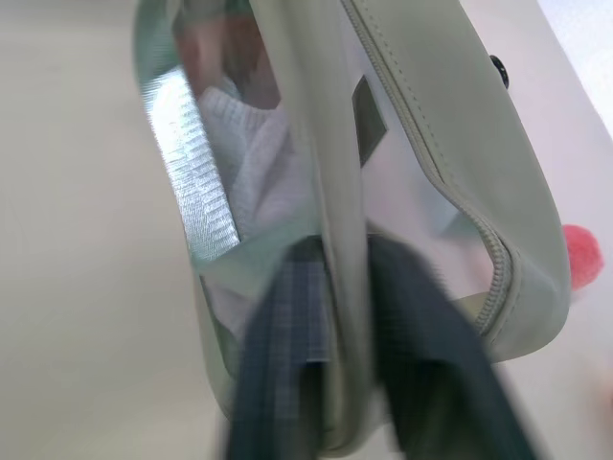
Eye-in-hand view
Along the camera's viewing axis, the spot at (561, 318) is 10.0cm out.
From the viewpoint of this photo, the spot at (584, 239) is 28.9cm away.
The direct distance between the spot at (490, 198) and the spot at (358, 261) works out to 5.3cm.
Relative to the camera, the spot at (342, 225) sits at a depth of 7.8cm.
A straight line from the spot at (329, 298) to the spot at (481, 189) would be 6.3cm long.
